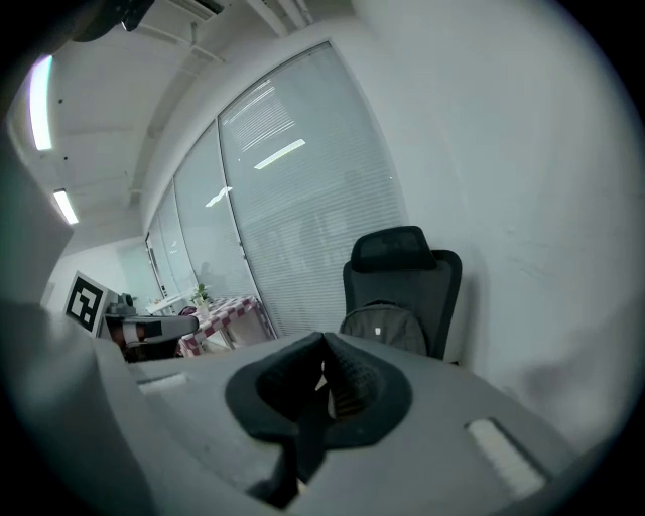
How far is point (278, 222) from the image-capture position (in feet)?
3.019

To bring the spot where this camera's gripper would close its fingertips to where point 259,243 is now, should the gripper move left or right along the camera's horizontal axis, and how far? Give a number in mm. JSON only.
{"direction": "left", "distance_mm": 450}

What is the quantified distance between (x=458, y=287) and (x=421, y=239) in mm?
223

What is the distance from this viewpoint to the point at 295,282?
982 mm

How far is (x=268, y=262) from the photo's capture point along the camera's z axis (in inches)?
40.46

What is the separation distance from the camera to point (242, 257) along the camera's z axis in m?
1.115

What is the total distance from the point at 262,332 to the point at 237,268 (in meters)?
0.590

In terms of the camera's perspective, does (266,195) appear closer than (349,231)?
No

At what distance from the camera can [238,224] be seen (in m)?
1.056

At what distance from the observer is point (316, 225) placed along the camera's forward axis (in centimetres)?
83.5

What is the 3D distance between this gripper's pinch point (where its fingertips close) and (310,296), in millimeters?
885

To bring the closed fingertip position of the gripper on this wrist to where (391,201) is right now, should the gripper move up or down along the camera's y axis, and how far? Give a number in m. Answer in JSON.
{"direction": "up", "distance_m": 0.324}

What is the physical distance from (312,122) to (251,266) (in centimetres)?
105.5

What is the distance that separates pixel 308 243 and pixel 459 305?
92.2 centimetres

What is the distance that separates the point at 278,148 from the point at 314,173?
0.317 m

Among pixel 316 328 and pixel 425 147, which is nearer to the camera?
pixel 425 147

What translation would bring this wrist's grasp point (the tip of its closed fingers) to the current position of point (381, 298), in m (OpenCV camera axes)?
(0.258, 0.129, 0.529)

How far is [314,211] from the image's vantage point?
32.28 inches

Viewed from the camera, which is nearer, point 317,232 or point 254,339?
point 317,232

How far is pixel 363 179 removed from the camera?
2.273 feet

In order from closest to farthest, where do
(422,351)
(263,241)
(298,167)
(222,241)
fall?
(422,351)
(298,167)
(263,241)
(222,241)

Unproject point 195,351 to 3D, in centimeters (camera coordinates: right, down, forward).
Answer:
(-77.7, 56.3, 66.1)

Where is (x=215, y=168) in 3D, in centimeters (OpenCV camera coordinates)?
(-93.7, -76.2, 103.1)

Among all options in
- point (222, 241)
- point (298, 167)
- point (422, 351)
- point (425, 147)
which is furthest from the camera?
point (222, 241)

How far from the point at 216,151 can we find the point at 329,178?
3.630ft

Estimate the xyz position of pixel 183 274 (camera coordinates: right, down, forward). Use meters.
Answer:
(-2.005, 0.244, 1.711)

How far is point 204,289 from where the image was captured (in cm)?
109.5
